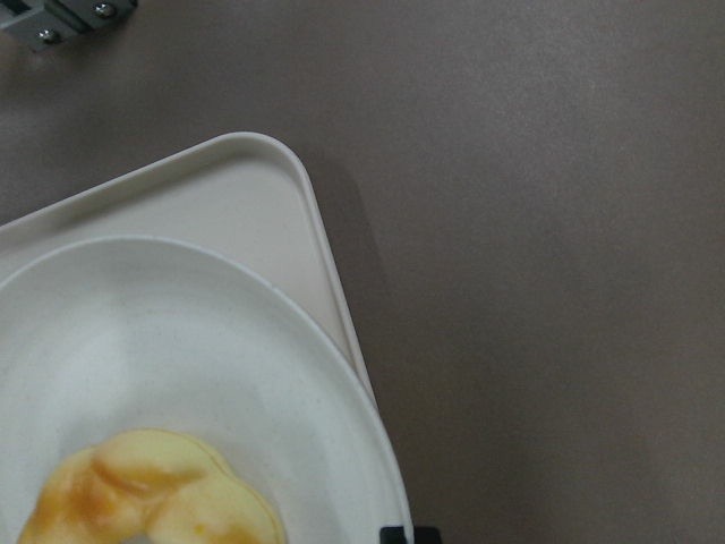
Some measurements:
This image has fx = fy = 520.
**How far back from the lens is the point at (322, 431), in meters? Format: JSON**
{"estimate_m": 0.18}

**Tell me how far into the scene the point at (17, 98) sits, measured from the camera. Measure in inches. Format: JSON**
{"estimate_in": 11}

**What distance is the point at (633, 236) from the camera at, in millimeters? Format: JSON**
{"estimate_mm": 198}

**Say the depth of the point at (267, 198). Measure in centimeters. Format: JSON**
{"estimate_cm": 23}

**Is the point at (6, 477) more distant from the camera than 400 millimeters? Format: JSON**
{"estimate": false}

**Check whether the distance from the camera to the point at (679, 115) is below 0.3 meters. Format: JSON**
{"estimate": true}

